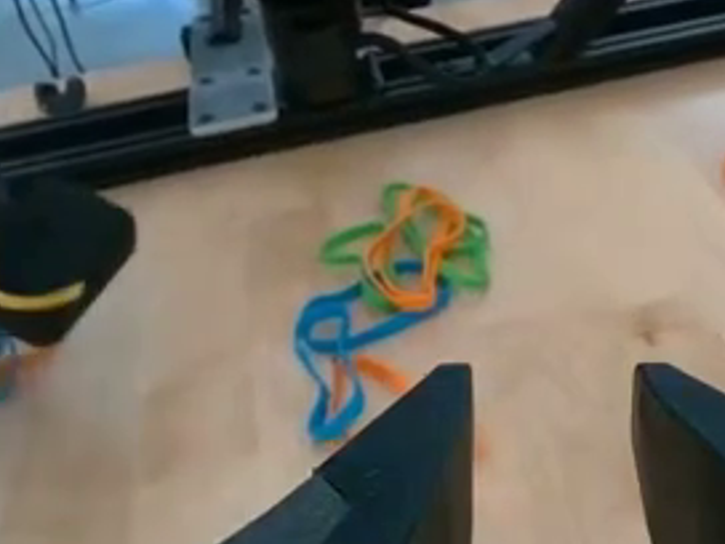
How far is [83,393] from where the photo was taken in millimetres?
380

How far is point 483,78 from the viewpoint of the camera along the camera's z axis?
1.674 ft

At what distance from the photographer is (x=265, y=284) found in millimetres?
418

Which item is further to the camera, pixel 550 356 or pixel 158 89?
pixel 158 89

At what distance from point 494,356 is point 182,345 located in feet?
0.45

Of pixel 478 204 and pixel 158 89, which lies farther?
pixel 158 89

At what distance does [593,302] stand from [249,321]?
0.502 feet

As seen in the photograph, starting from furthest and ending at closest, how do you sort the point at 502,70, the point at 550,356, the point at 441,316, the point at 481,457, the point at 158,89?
1. the point at 158,89
2. the point at 502,70
3. the point at 441,316
4. the point at 550,356
5. the point at 481,457

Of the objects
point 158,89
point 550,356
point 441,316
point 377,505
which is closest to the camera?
point 377,505

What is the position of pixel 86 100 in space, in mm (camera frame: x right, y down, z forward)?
(-183, -116, 608)

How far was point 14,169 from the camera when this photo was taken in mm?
526

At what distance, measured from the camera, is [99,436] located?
35.8cm

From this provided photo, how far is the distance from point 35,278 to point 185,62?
0.34 m

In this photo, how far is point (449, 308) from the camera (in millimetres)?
379

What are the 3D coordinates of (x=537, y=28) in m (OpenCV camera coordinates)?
(0.107, -0.148, 0.514)

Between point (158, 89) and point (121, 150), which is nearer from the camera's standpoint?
point (121, 150)

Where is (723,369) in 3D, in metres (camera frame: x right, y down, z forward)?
(0.140, 0.038, 0.319)

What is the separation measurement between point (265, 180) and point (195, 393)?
0.532 ft

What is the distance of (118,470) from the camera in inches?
13.43

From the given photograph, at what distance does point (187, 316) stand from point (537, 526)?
19.7cm

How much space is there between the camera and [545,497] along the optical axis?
11.46 inches

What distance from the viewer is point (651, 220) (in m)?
0.40

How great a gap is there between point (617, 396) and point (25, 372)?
0.25 m
